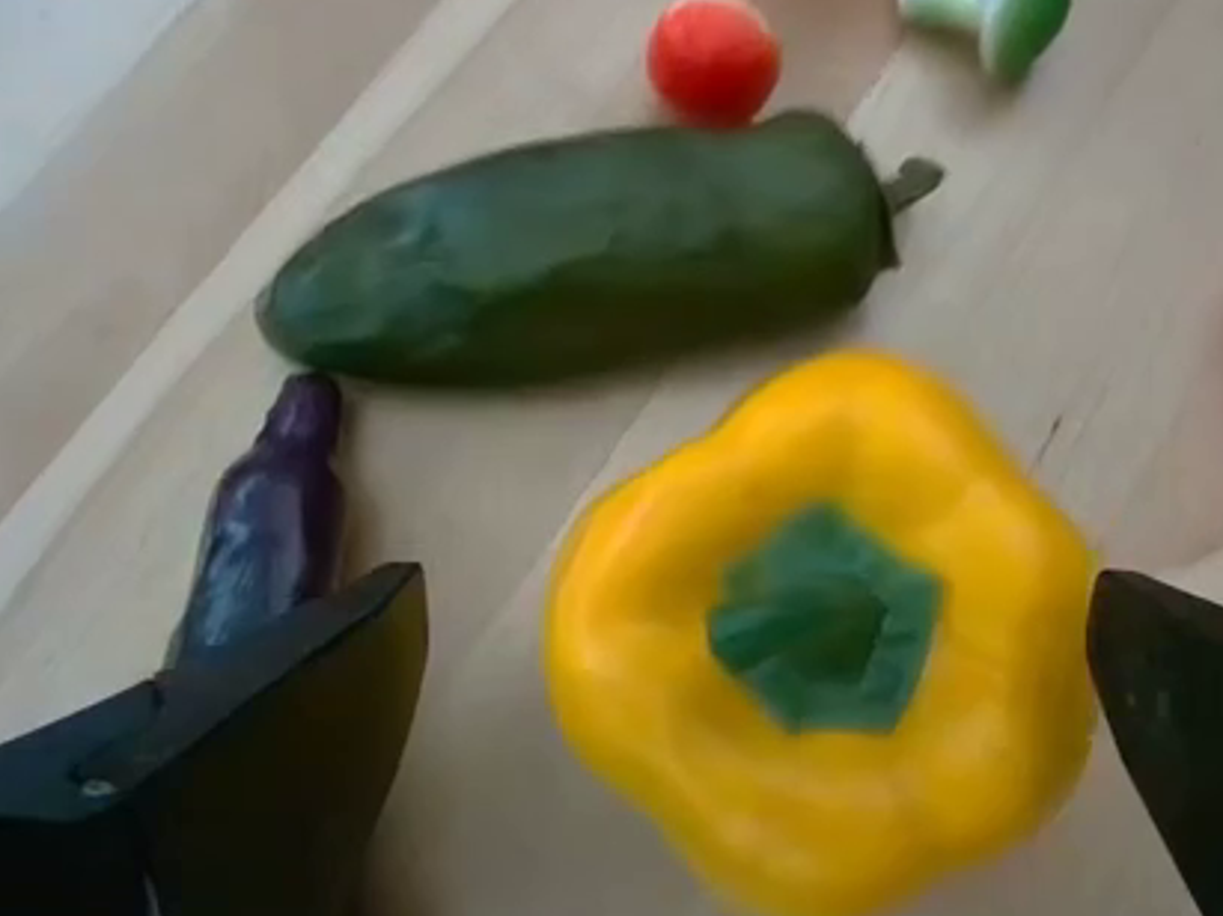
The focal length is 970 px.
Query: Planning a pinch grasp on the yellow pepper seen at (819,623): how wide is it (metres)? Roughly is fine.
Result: 0.06
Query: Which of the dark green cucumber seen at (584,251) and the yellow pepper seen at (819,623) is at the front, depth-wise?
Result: yellow pepper
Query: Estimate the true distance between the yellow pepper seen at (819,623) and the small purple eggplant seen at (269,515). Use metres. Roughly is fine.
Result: 0.10
